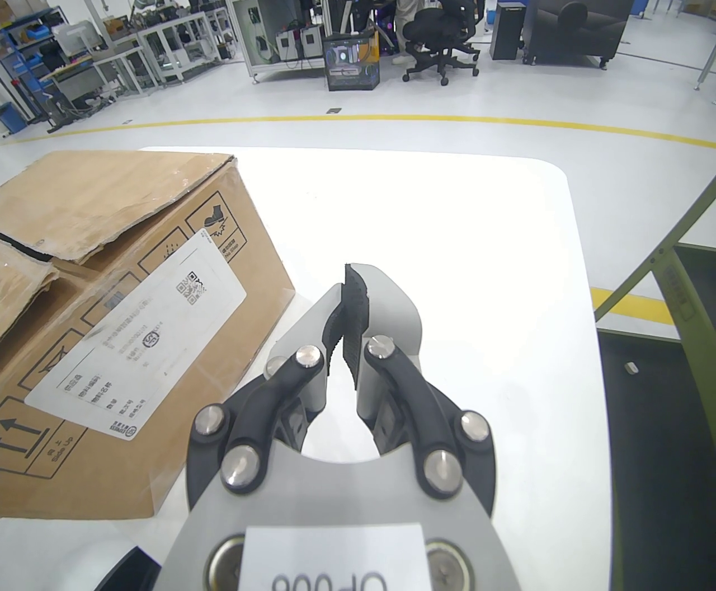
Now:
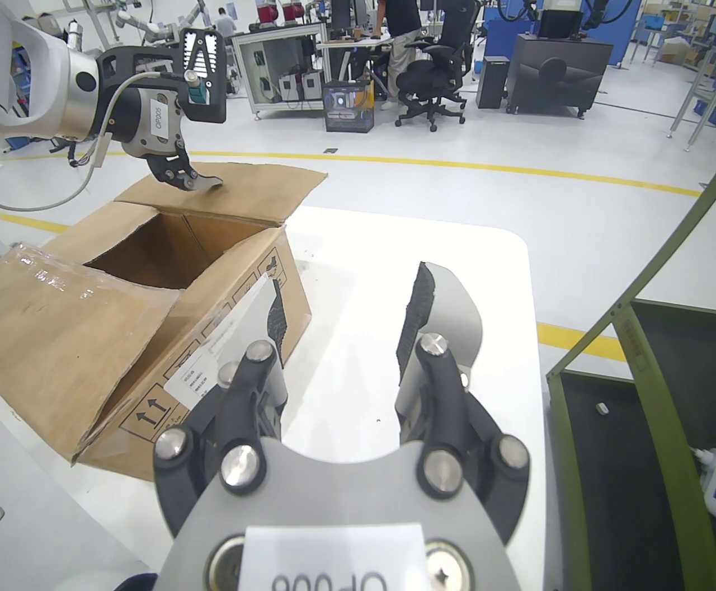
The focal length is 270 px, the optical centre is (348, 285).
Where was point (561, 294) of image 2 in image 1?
[585, 252]
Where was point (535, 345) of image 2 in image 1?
[584, 279]
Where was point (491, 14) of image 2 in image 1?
out of view
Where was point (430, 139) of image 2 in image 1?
[442, 93]
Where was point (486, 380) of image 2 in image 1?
[527, 320]
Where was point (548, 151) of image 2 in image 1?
[569, 103]
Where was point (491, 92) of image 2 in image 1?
[506, 42]
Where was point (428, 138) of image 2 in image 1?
[439, 92]
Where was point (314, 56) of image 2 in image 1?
[313, 10]
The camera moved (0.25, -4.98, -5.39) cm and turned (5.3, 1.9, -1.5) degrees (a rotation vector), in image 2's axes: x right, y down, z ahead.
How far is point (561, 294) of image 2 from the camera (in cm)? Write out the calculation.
Same point in image 1: (585, 252)
Lens distortion: too large to triangulate
Estimated depth ≈ 112.3 cm
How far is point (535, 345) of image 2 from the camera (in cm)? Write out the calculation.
Same point in image 1: (584, 279)
Lens distortion: too large to triangulate
Estimated depth ≈ 32.8 cm
